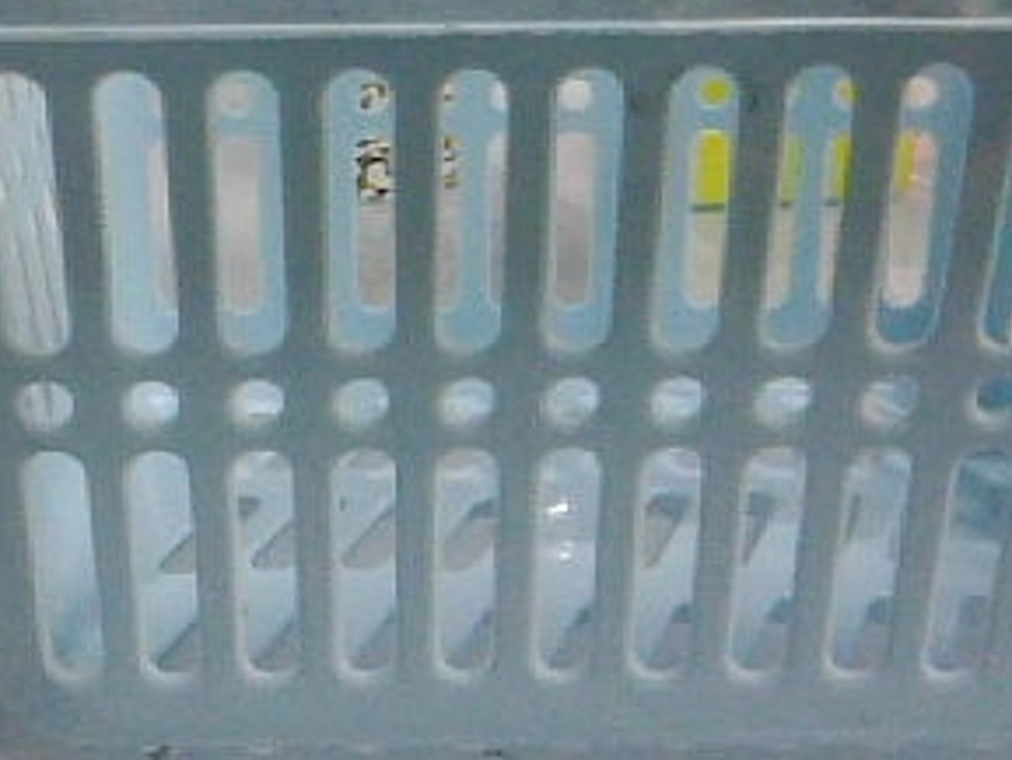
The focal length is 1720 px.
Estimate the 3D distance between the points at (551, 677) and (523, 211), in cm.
10.1
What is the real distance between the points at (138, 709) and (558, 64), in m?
0.15
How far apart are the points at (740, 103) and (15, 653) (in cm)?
17.7
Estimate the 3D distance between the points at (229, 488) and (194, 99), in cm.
7.6
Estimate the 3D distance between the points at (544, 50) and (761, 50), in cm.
3.5
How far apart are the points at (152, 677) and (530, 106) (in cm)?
13.9
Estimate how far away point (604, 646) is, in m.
0.34
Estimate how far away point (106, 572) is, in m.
0.33
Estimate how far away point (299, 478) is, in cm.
31.8
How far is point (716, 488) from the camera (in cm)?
31.8
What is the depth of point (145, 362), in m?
0.31
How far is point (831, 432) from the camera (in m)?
0.31
